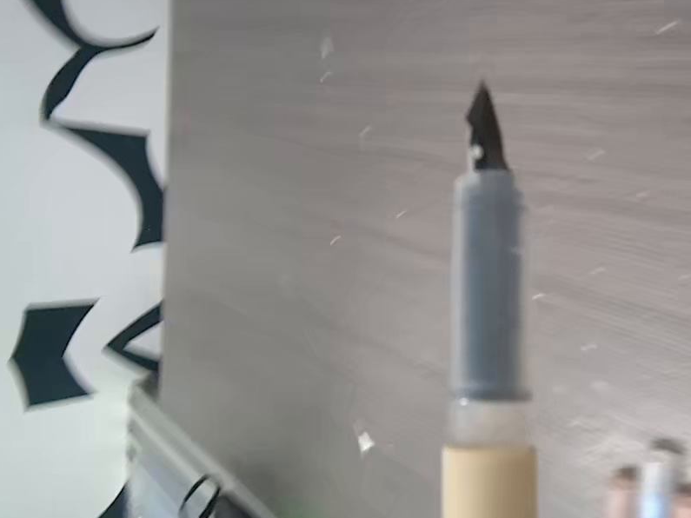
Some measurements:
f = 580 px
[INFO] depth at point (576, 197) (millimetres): 259
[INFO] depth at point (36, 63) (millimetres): 626
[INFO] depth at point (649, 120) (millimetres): 227
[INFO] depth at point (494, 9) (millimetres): 296
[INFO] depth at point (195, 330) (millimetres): 611
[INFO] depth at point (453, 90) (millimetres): 321
